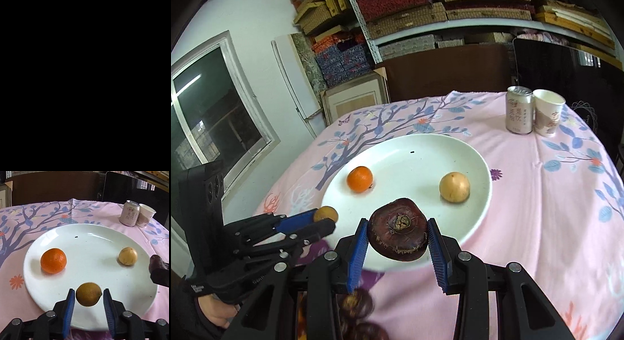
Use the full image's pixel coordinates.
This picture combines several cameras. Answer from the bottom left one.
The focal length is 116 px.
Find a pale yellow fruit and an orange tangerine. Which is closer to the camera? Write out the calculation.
Pale yellow fruit: at (127, 255), depth ~ 22.7 cm
Orange tangerine: at (53, 260), depth ~ 18.0 cm
Depths: 18.0 < 22.7
Answer: orange tangerine
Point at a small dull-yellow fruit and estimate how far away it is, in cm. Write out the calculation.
Location: (88, 294)
Edges: (79, 303), (97, 284)
Apparent size = sqrt((97 - 79)**2 + (303 - 284)**2) = 26 px
Physical size ~ 2.8 cm
Depth = focal length * physical size / apparent size = 116 * 2.8 / 26 = 12.5 cm
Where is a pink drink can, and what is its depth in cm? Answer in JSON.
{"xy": [130, 213], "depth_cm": 36.6}
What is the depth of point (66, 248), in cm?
25.6
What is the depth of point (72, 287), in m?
0.192
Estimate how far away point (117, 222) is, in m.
0.408
